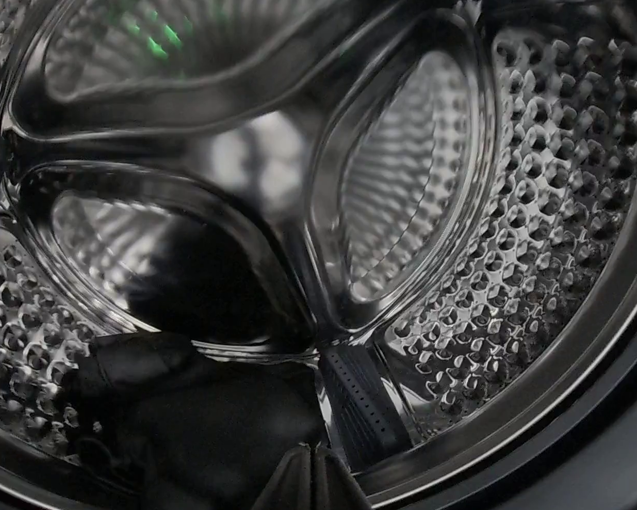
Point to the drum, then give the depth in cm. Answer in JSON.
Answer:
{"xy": [535, 172], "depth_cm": 21.1}

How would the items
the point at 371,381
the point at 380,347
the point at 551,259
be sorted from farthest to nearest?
the point at 380,347, the point at 371,381, the point at 551,259

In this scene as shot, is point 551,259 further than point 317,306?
No

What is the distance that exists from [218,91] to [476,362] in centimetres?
32.0

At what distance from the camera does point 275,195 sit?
22.8 cm

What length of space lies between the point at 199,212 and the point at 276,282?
0.340 feet

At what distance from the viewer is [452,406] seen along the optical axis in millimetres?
209

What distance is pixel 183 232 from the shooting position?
234 mm

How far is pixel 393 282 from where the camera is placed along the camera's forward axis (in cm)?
33.4

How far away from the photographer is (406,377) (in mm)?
270

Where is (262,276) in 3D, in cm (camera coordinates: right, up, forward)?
(-5.7, -2.1, 27.1)

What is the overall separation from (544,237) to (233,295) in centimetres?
31.5

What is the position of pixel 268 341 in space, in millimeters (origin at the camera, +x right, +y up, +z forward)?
(-62, -107, 320)

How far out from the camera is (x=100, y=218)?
0.696ft

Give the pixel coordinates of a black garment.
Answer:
(194, 419)

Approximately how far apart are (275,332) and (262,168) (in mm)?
192

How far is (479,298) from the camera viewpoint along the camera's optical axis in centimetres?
25.2

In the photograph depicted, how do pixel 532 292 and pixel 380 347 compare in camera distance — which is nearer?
pixel 532 292

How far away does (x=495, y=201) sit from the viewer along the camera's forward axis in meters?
0.256
